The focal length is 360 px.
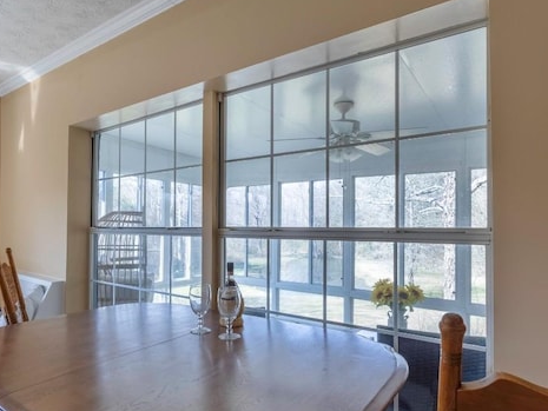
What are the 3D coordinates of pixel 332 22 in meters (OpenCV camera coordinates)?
(0.25, -0.81, 1.67)

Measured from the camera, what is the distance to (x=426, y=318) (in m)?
1.56

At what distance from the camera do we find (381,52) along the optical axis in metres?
1.73

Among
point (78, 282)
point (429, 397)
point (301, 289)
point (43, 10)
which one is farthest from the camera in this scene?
point (78, 282)

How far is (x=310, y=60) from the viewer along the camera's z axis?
1828 mm

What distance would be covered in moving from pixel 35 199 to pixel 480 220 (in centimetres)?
342

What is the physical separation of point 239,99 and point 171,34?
603 millimetres

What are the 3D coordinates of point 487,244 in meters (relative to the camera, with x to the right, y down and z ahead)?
(0.78, 0.15, 1.42)

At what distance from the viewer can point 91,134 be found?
2996mm

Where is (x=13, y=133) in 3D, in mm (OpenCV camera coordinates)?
(-2679, -740, 3455)

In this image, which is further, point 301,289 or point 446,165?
point 301,289

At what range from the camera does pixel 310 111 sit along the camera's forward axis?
1.92 meters

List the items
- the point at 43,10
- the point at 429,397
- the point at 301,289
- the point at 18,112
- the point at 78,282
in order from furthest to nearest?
the point at 18,112, the point at 78,282, the point at 43,10, the point at 301,289, the point at 429,397

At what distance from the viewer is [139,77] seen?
2.36 metres

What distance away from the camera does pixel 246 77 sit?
1.99 m

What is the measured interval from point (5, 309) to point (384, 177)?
6.13ft

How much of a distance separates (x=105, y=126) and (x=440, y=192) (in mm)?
2523

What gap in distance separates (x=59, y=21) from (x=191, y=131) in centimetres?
121

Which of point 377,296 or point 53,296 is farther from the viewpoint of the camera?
point 53,296

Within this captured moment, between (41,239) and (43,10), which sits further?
(41,239)

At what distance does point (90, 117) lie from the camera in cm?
265

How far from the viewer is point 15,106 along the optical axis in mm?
3438

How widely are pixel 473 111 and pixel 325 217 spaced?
0.74 m
